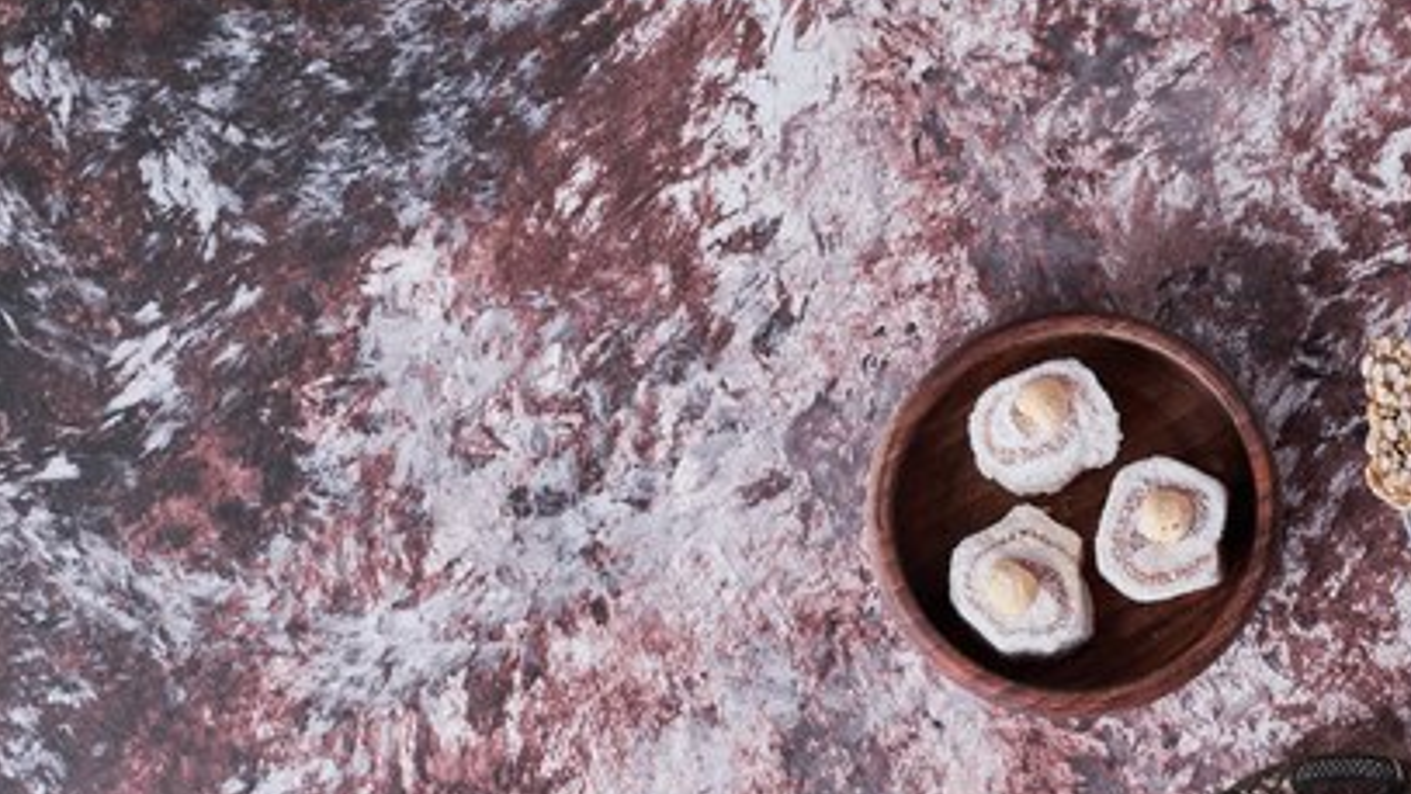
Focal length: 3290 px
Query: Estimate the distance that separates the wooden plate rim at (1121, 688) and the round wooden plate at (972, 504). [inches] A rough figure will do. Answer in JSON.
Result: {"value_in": 3}
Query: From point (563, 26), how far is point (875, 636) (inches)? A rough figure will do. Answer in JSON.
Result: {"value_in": 8}
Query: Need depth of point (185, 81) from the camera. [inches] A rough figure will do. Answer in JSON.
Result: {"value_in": 38}
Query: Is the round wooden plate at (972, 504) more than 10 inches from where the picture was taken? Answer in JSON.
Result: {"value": true}
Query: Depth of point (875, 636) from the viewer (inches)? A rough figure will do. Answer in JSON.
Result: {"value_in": 36}
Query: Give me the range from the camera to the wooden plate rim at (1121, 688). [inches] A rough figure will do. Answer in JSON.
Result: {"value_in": 35}
